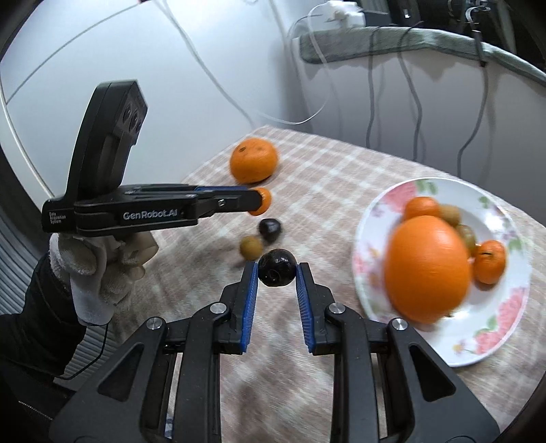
| dist the surface at column 209, row 63 to the surface at column 383, row 291 (inches) | 18.3 |
| the surface at column 140, row 153 range from camera (inches) | 12.6 |
| the surface at column 209, row 63 depth (from camera) (inches) | 12.9 |
| depth reading for the surface at column 213, row 69 (inches) | 13.4 |
